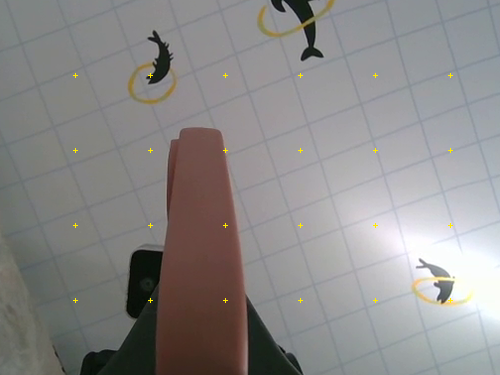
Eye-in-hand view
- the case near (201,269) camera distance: 75 mm.
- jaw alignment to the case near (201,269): Right 1 mm; up 20 mm.
